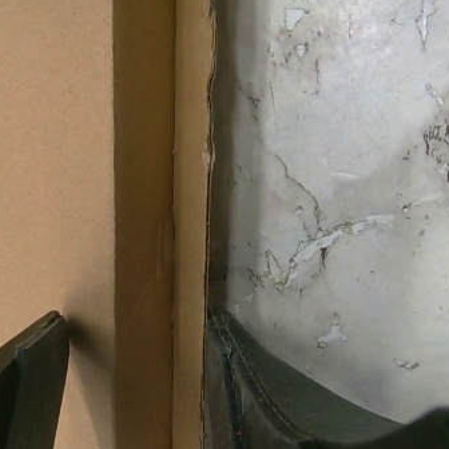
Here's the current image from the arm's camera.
the plain brown cardboard paper box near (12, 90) side relative to gripper (left/right): left
forward distance from the jaw tips along the gripper's axis to the plain brown cardboard paper box: 5 cm
